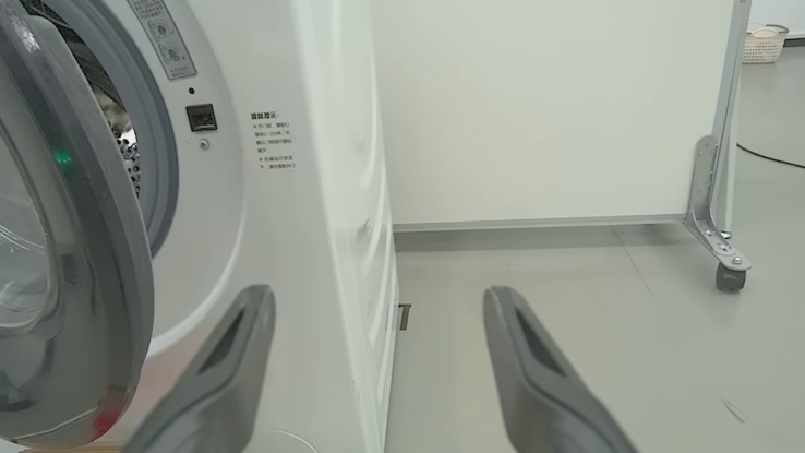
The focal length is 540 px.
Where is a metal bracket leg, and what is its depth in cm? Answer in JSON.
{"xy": [733, 262], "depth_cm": 89.7}
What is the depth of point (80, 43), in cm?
40.5
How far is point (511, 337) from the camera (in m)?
0.10
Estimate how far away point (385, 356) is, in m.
0.74
